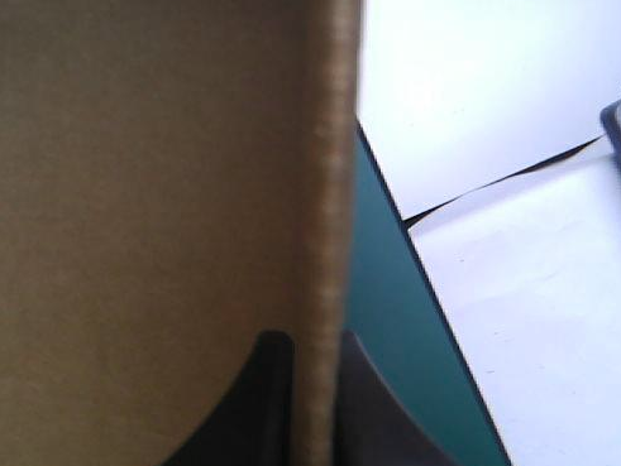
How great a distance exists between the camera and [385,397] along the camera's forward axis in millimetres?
94

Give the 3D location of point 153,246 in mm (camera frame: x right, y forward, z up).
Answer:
(-41, 162, -4)

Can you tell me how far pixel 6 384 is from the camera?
0.18 meters

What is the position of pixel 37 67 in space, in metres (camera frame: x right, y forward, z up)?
(-0.068, 0.155, 0.041)

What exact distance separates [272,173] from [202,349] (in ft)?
0.17

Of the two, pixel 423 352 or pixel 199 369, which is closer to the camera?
pixel 199 369

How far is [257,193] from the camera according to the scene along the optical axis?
0.16 m

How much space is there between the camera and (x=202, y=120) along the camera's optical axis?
154mm

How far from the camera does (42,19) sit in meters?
0.15

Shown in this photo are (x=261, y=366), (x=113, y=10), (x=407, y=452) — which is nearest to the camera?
(x=407, y=452)

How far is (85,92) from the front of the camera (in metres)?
0.15

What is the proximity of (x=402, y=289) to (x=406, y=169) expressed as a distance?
5.0 centimetres

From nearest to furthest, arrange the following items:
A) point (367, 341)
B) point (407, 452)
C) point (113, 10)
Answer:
point (407, 452), point (113, 10), point (367, 341)

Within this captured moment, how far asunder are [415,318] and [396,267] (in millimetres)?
22

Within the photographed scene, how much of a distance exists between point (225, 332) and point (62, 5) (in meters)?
0.09

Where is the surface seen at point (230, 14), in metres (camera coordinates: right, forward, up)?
(-0.019, 0.148, 0.052)

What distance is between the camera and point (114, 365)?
0.563ft

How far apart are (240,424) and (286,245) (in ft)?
0.26

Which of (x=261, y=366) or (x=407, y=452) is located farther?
(x=261, y=366)

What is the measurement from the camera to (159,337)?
6.62 inches

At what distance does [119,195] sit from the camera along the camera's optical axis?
160 mm

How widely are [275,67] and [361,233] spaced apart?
116 mm

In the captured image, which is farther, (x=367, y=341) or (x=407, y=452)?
(x=367, y=341)
